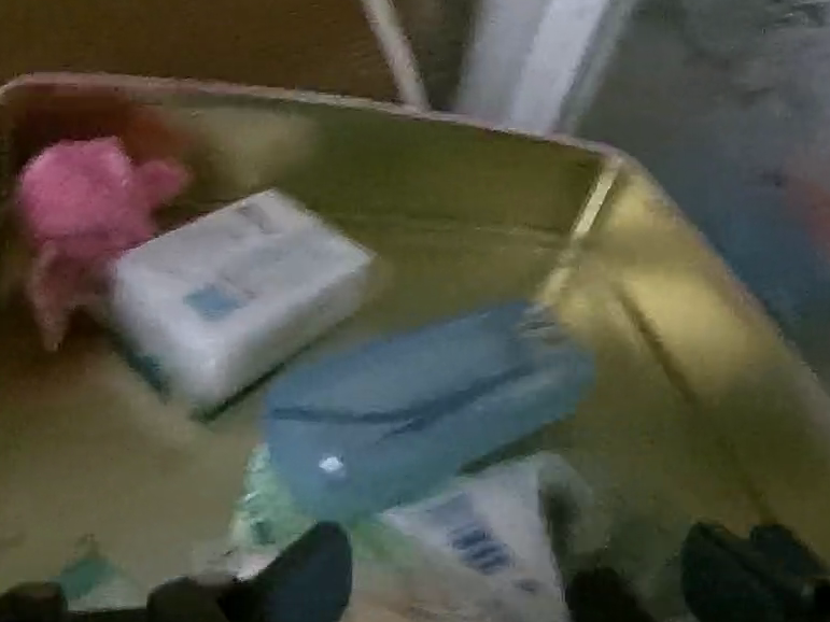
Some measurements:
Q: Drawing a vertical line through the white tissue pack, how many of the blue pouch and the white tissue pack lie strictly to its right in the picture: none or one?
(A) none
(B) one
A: B
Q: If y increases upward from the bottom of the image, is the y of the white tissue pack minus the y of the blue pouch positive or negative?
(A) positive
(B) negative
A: A
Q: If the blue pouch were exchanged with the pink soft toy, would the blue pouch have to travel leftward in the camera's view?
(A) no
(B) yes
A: B
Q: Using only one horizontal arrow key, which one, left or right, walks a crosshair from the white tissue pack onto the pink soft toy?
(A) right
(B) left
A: B
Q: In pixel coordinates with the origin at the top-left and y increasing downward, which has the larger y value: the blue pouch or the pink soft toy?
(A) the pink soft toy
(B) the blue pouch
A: B
